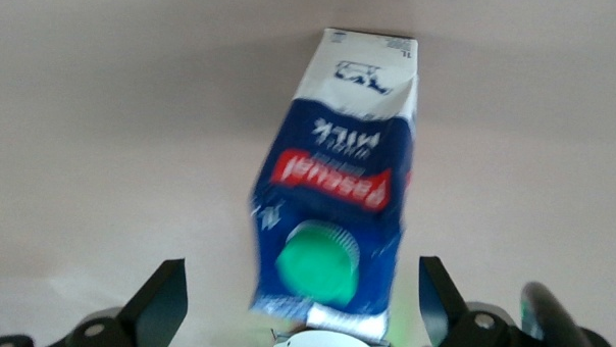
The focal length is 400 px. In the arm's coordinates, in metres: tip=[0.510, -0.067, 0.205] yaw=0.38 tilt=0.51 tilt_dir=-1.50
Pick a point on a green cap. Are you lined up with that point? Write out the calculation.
Green cap: at (318, 258)
Where the gripper would land: (306, 246)
Error right in the image ≈ 0.005 m
Error up in the image ≈ -0.004 m
Image right, in the arm's axes = (cos(yaw), sin(yaw)) = (cos(0.38), sin(0.38)) = (0.929, 0.371)
Image up, in the arm's axes = (-sin(yaw), cos(yaw)) = (-0.371, 0.929)
Move = error right × image right + error up × image up = 0.005 × (0.929, 0.371) + (-0.004) × (-0.371, 0.929) = (0.006, -0.002) m
Target = tip + move = (0.510, -0.067) + (0.006, -0.002) = (0.516, -0.069) m
Length of the move = √(0.006² + (-0.002)²) = 0.006 m
Lined up (within 0.02 m)? 0.006 < 0.02, so yes
